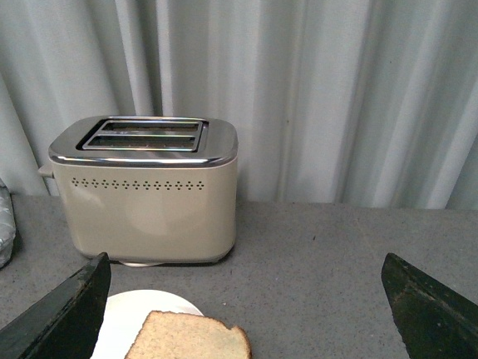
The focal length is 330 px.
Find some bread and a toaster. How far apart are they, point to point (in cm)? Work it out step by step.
Bread: pixel (177, 347), depth ≈ 36.1 cm
Toaster: pixel (146, 183), depth ≈ 41.5 cm
Difference in the image plane ≈ 18.5 cm
Depth difference = 41.5 - 36.1 = 5.4 cm
Straight-line distance = sqrt(difference in the image plane^2 + depth difference^2) = sqrt(18.5^2 + 5.4^2) = 19.3 cm
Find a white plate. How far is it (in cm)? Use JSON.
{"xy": [127, 308], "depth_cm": 42.6}
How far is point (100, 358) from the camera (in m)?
0.374
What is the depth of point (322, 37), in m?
0.524
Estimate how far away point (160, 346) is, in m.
0.366
